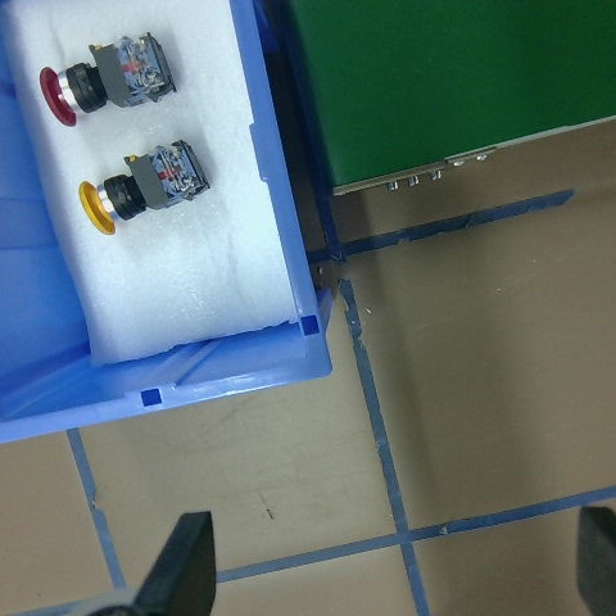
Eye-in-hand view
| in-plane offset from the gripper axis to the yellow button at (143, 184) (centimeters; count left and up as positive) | +15, +11 |
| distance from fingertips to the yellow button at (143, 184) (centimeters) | 31 |
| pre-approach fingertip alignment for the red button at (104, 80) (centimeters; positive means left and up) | +17, +18 |
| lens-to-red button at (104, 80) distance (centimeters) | 39 |
